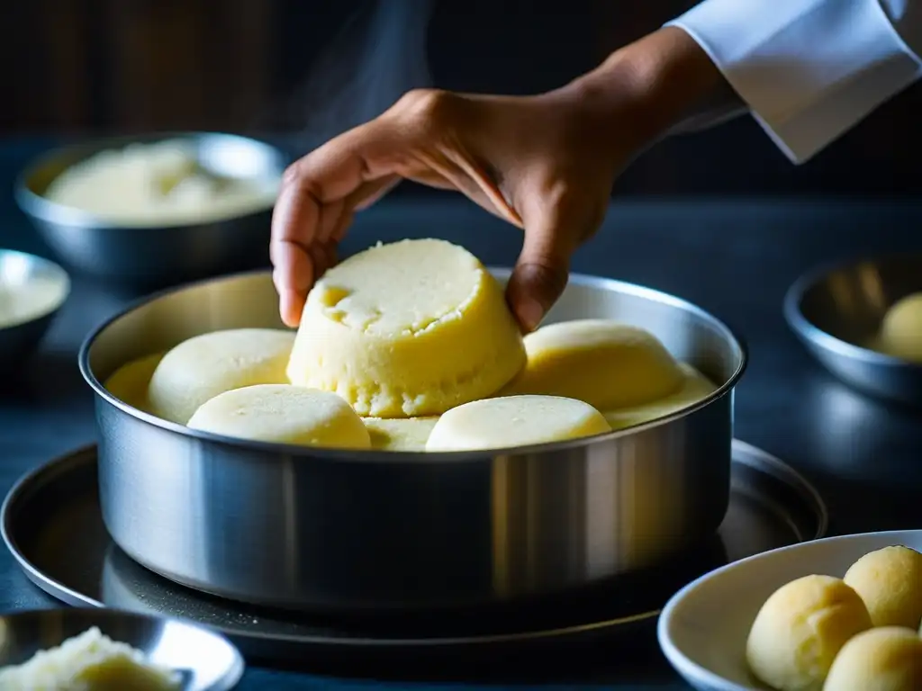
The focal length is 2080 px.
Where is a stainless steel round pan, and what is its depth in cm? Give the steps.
Location: (407, 495)
Endpoints: (103, 481), (725, 476)
Size in pixels = √((725 - 103)² + (481 - 476)²) = 622 px
Real size ≈ 22.5 cm
Depth = focal length · real size / size in pixels = 2080 · 22.5 / 622 = 75.2 cm
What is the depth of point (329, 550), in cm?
74.2
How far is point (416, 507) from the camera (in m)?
0.733
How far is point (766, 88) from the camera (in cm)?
98.5
